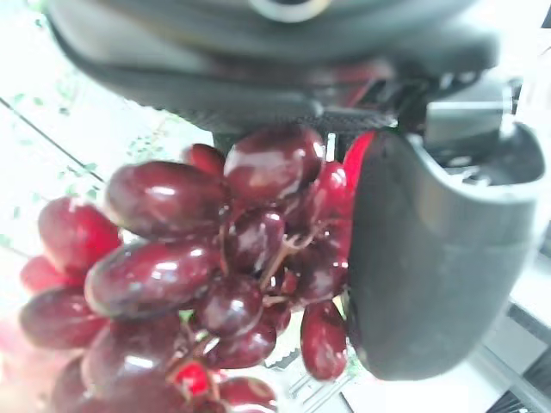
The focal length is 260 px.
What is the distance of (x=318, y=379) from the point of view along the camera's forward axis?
0.088 m

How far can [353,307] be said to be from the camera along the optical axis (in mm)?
78

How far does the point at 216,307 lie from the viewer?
71mm

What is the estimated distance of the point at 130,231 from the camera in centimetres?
7.0

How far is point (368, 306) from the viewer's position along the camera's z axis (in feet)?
0.230

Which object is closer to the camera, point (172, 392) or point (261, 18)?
point (261, 18)

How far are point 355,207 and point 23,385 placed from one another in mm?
117

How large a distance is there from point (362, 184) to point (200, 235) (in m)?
0.047

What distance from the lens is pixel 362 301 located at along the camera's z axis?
0.235 ft

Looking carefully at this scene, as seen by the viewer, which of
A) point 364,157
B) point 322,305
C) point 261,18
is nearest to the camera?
point 261,18

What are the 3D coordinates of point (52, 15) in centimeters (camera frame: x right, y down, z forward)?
(-3.9, -3.3, 4.1)

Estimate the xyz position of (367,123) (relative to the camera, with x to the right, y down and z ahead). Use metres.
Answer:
(0.020, -0.024, 0.068)

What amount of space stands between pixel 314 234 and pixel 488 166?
0.051m

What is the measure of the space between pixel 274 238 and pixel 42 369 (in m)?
0.082

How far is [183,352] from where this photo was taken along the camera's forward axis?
7.2 cm

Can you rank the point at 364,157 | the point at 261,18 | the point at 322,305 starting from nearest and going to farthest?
the point at 261,18 → the point at 364,157 → the point at 322,305

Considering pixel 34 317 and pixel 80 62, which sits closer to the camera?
pixel 80 62

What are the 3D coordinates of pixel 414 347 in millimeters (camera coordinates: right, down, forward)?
(31, 33, 65)

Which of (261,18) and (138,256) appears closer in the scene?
(261,18)

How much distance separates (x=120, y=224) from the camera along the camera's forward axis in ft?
0.225

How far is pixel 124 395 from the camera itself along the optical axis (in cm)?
6.3

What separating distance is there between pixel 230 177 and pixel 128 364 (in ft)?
0.173

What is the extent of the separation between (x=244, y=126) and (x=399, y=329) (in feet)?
0.220
